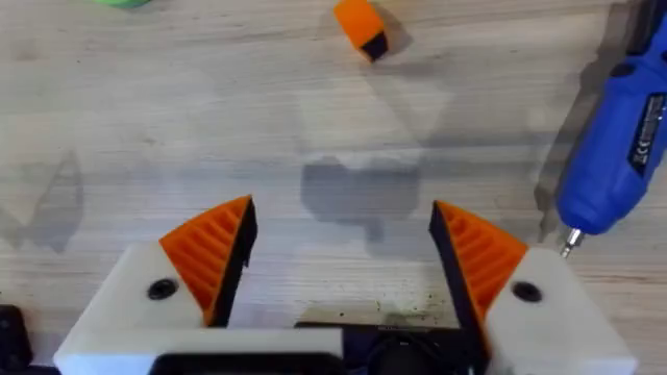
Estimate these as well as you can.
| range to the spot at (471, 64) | 285 millimetres. |
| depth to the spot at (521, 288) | 118 millimetres. |
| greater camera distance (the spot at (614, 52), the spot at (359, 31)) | The spot at (614, 52). |
